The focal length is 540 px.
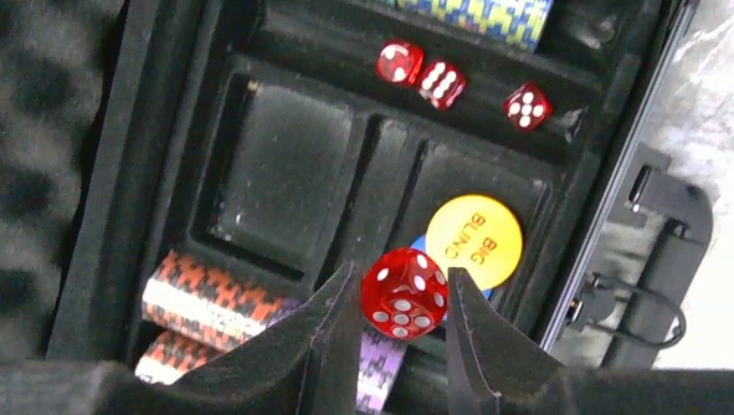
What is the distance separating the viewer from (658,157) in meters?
0.216

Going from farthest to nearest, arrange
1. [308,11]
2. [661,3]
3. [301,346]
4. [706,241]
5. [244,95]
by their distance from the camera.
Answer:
[244,95] → [308,11] → [706,241] → [661,3] → [301,346]

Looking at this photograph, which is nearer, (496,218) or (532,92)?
(532,92)

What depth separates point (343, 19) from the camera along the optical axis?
0.887ft

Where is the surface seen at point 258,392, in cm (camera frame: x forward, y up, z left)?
(6.2, -2.1, 1.2)

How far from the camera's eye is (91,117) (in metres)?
0.270

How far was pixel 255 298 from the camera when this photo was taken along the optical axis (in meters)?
0.283

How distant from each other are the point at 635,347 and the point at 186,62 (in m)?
0.259

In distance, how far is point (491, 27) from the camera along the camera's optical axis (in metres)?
0.233

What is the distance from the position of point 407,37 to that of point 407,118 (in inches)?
1.56

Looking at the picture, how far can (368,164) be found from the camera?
0.285m

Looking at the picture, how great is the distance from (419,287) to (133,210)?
0.598 ft

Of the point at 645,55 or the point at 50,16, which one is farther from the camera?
the point at 50,16

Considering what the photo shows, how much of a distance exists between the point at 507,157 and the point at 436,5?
76 mm

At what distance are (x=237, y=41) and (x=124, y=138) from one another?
73 mm

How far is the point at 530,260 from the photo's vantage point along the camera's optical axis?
0.256m

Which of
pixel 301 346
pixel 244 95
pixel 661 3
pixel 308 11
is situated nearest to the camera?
pixel 301 346

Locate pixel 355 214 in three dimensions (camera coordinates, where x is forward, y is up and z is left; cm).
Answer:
(29.1, -0.4, 0.5)

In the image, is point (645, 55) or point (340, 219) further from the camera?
point (340, 219)

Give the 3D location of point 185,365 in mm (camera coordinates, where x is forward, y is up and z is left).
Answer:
(294, -83, 94)

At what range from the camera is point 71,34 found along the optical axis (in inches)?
9.91

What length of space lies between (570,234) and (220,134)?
0.185m

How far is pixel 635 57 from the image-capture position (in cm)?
21.5
